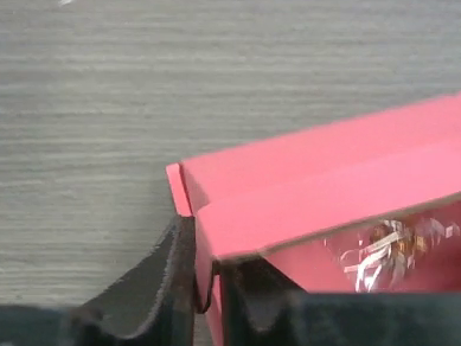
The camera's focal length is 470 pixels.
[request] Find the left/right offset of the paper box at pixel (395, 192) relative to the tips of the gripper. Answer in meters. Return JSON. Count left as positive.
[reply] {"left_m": -0.040}
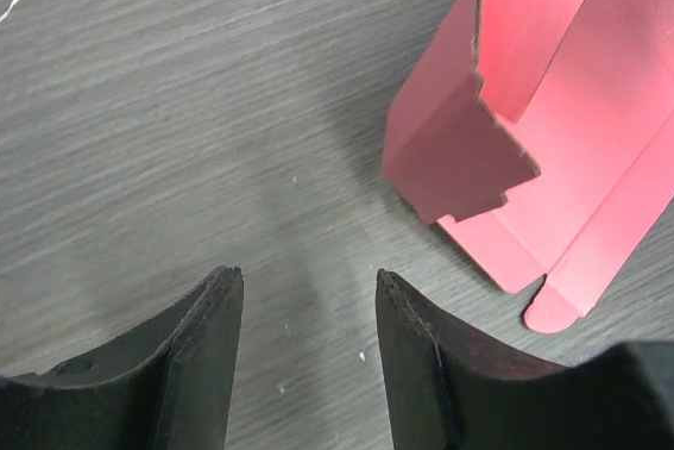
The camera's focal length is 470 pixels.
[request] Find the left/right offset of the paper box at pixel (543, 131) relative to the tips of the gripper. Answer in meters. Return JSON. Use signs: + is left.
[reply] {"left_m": -0.108}
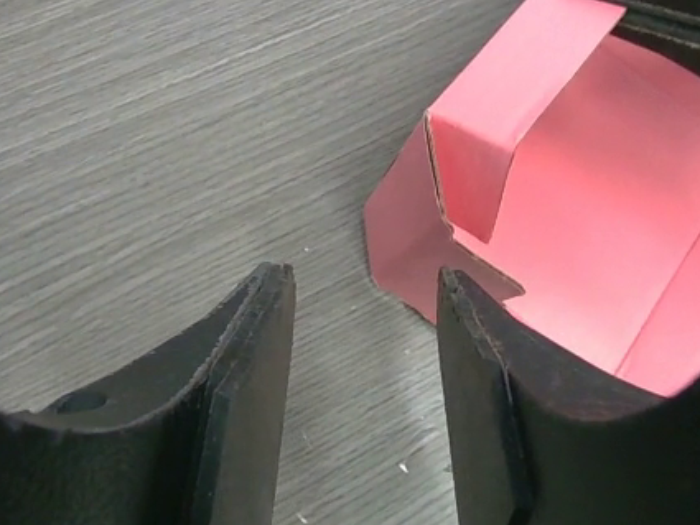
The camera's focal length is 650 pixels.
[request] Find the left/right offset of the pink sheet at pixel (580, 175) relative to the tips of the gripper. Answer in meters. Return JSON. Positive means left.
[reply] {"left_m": -0.080}
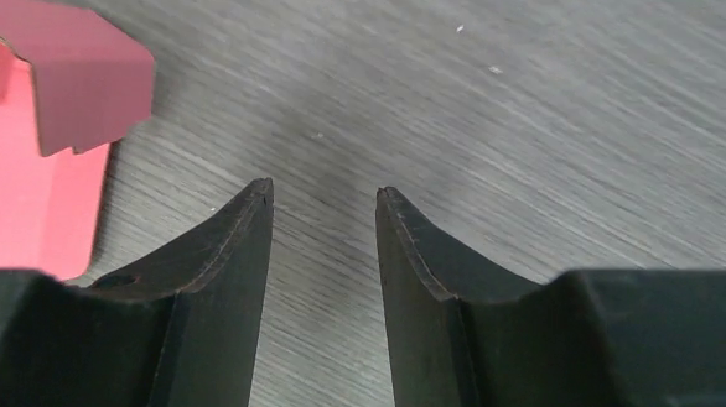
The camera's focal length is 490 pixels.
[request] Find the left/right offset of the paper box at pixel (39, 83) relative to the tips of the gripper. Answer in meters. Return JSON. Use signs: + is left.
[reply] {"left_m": 0.069}
